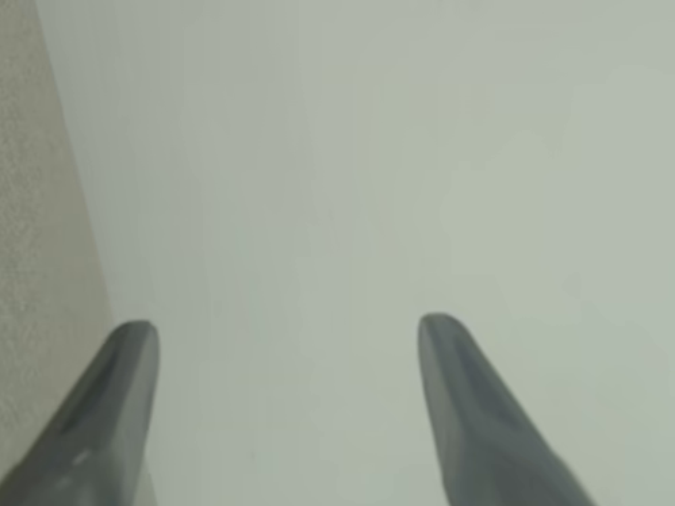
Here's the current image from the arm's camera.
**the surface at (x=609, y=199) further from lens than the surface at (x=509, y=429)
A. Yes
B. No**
A. Yes

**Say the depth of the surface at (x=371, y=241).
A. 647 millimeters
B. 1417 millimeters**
A. 647 millimeters

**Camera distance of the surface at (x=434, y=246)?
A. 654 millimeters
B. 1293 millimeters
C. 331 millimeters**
A. 654 millimeters

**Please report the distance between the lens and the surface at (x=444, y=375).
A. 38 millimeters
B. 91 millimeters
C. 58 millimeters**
B. 91 millimeters

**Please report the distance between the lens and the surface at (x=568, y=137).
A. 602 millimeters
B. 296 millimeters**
A. 602 millimeters

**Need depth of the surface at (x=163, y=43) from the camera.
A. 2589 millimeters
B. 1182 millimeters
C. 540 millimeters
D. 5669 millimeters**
C. 540 millimeters

